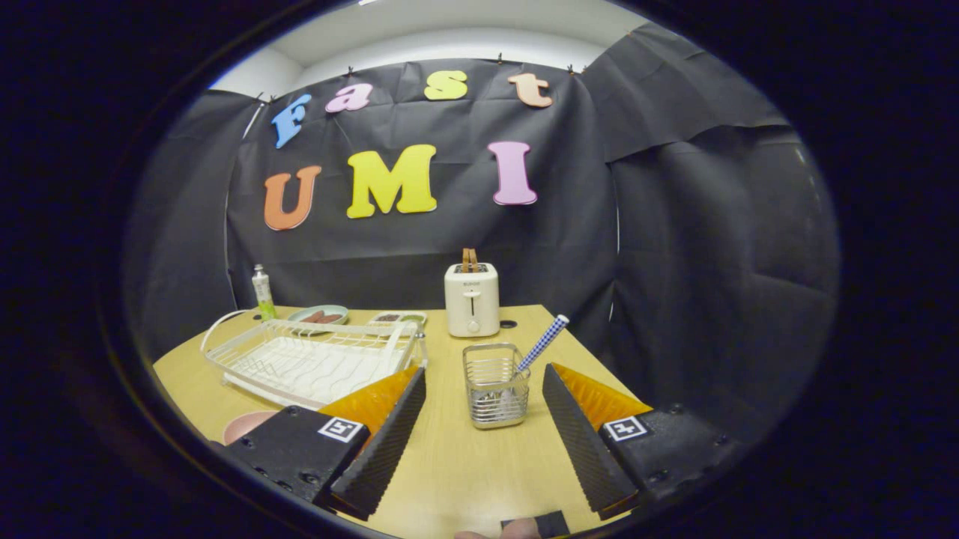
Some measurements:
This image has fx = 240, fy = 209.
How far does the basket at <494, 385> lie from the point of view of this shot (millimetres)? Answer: 234 mm or so.
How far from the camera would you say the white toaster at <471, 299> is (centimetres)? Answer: The white toaster at <471, 299> sits about 52.0 cm away.
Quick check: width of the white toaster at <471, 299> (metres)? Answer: I'd estimate 0.118 m.
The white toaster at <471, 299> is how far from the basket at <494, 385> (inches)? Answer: That's roughly 11.7 in.
